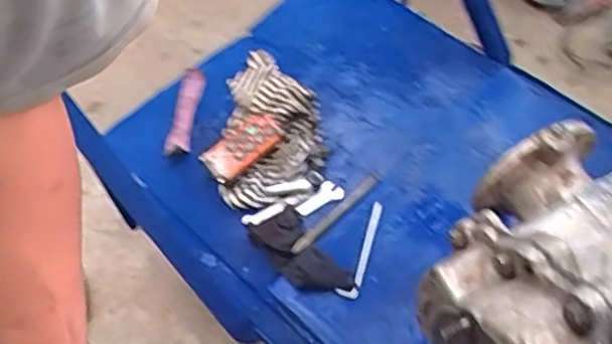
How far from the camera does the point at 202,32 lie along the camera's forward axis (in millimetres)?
1795

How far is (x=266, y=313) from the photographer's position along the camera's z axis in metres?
1.075

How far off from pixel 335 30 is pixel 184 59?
0.425 metres

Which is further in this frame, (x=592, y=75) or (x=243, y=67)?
(x=592, y=75)

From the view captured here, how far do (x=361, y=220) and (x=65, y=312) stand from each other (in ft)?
2.381

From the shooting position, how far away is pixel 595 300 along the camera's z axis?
0.619 m

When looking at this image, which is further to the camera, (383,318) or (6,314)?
(383,318)

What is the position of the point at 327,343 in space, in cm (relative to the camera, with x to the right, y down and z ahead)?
(3.6, 28.3, 102.6)

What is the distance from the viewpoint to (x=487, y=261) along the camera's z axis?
30.54 inches

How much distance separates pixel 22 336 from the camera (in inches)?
18.03

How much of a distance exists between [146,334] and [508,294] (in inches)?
32.54

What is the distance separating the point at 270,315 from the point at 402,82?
0.558m

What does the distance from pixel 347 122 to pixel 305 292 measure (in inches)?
14.82

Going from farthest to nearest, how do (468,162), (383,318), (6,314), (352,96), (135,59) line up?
(135,59), (352,96), (468,162), (383,318), (6,314)

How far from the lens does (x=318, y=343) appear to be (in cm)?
103.6

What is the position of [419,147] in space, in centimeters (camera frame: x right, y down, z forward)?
(21.9, -4.8, 119.9)

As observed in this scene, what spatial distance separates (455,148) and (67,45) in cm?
93.5

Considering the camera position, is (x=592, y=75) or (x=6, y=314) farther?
(x=592, y=75)

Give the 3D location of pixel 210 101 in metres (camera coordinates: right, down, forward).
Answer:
(-0.193, -0.144, 1.263)

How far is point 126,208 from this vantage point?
1171 millimetres

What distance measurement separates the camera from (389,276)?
109.6 centimetres

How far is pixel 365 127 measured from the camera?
1259 mm

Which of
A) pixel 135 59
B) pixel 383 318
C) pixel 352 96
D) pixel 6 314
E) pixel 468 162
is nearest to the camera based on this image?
pixel 6 314
